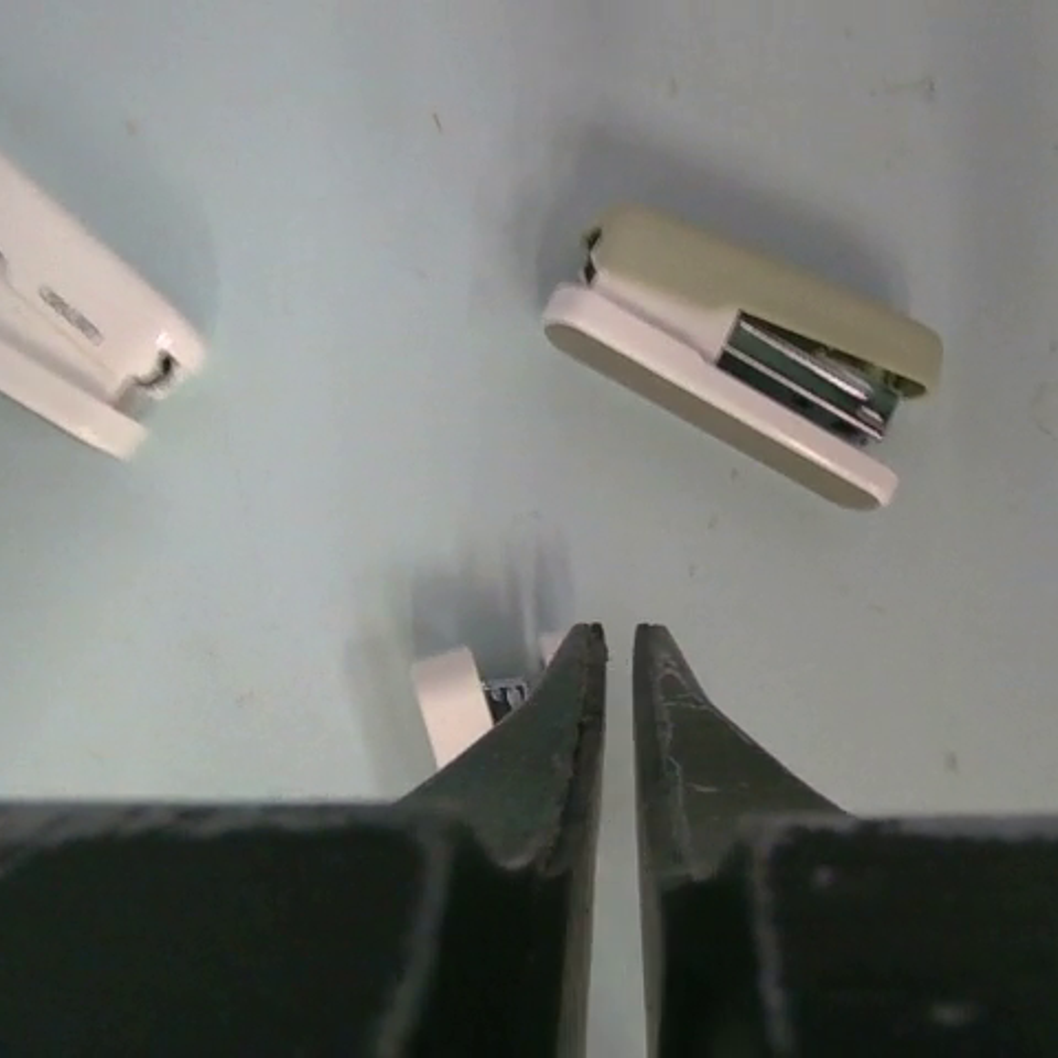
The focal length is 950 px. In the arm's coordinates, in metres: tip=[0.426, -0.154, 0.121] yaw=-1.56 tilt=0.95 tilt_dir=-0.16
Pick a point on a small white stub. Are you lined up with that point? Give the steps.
Small white stub: pixel (463, 699)
Going straight down, the gripper lands at: (530, 614)
Offset right in the picture ≈ -0.018 m
Offset up in the picture ≈ -0.022 m
Picture right, in the arm's axes = (cos(yaw), sin(yaw)) = (cos(-1.56), sin(-1.56)) = (0.011, -1.000)
Picture up, in the arm's axes = (-sin(yaw), cos(yaw)) = (1.000, 0.011)
Move = offset right × picture right + offset up × picture up = -0.018 × (0.011, -1.000) + (-0.022) × (1.000, 0.011) = (-0.022, 0.018) m
Target = tip + move = (0.426, -0.154) + (-0.022, 0.018) = (0.404, -0.136) m
Distance to move = √((-0.022)² + 0.018²) = 0.028 m
Lined up (within 0.02 m)? 0.028 ≥ 0.02, so no
